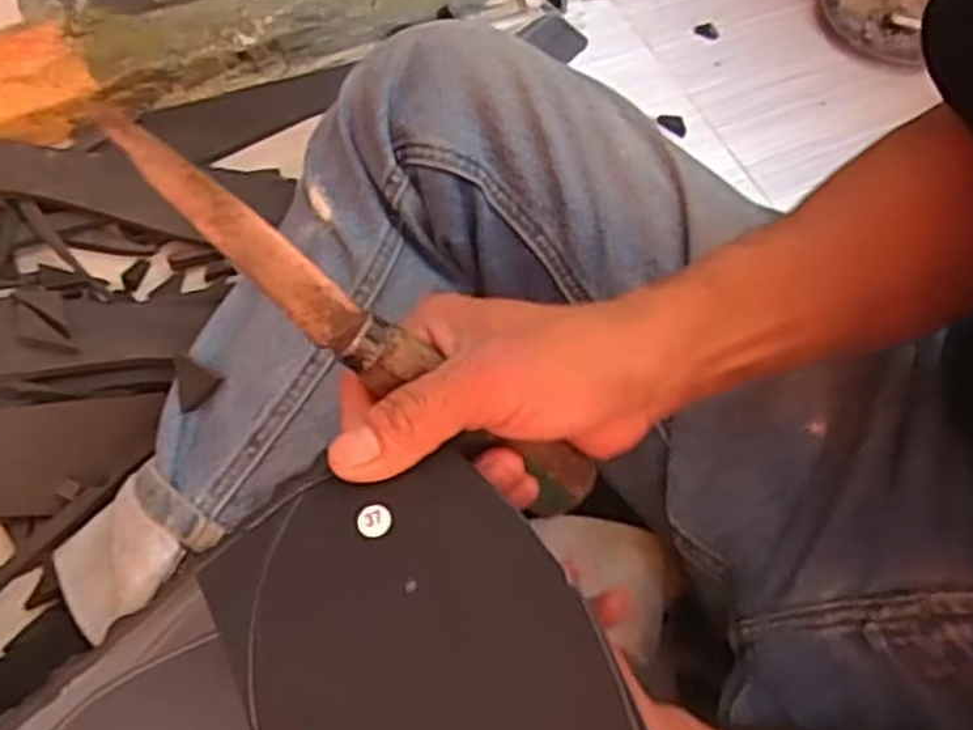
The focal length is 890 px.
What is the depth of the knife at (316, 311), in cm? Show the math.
Edge pixels: (101, 124), (591, 491)
Real span across the line of sight ≈ 20.7 cm
Span in the image = √((591 − 101)² + (491 − 124)²) = 612 px
Depth = focal length × real span / span in the image = 890 × 20.7 / 612 = 30.1 cm
